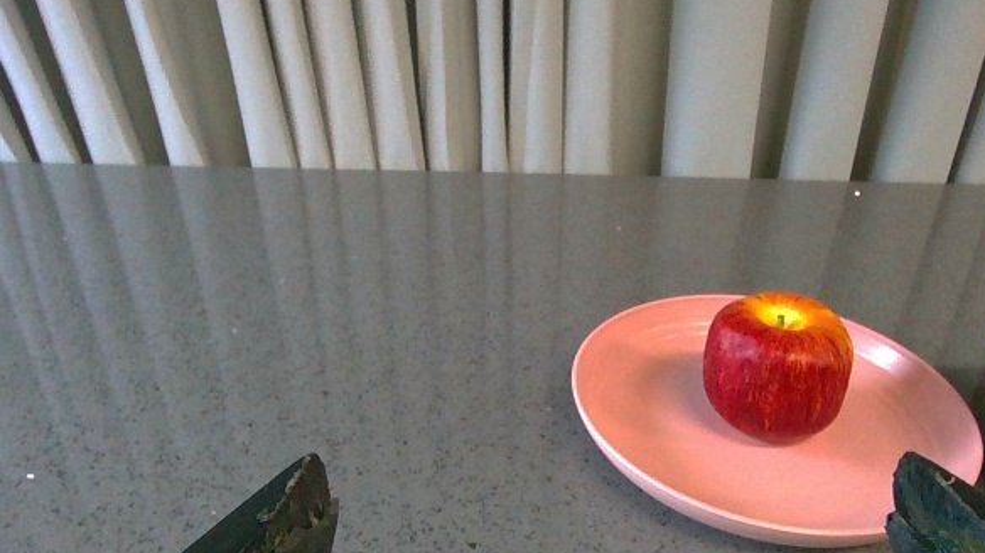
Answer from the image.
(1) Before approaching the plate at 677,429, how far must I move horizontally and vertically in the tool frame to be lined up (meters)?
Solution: right: 0.063, down: 0.153
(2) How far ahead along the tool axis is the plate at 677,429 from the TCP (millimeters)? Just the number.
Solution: 197
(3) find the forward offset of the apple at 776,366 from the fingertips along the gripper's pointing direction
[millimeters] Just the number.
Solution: 173
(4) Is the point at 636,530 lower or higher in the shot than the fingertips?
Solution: lower
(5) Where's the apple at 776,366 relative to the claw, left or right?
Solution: right
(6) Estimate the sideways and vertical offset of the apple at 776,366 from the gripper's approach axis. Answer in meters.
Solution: right: 0.098, down: 0.099
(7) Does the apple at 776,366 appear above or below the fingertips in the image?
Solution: above
